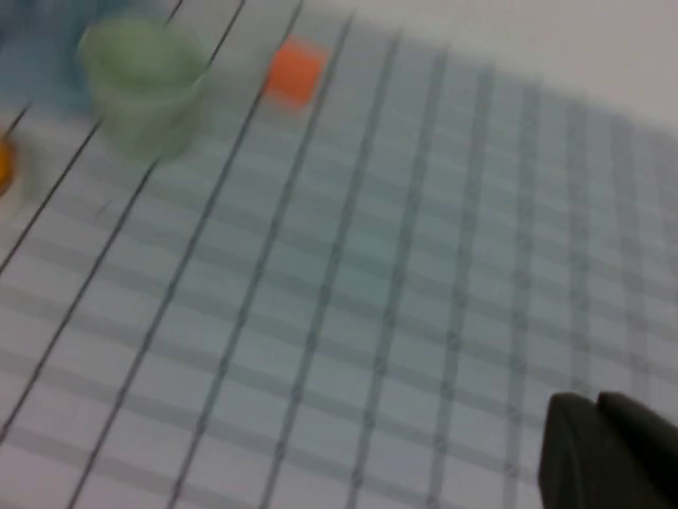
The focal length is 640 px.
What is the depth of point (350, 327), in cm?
44.3
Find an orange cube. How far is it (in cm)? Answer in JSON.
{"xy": [298, 64], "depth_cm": 52.2}
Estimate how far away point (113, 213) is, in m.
0.43
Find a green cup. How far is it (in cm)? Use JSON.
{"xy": [144, 71], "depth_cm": 46.6}
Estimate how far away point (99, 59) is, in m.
0.44
